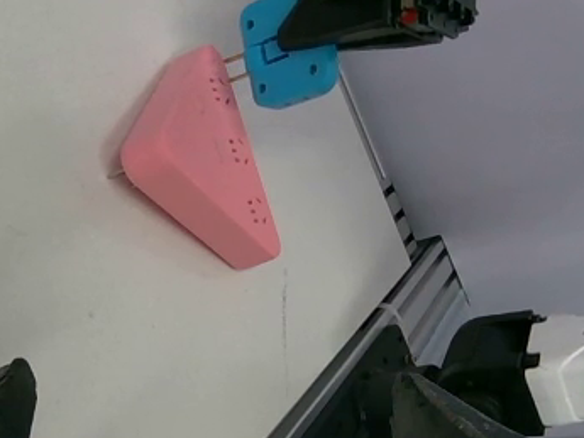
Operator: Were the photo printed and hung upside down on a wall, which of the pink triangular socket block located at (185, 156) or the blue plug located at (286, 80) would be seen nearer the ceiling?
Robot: The pink triangular socket block
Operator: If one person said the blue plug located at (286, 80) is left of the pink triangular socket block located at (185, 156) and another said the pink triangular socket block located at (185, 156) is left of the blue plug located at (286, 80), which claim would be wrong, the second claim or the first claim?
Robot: The first claim
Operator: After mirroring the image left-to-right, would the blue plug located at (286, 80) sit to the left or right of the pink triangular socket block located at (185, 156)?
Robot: Left
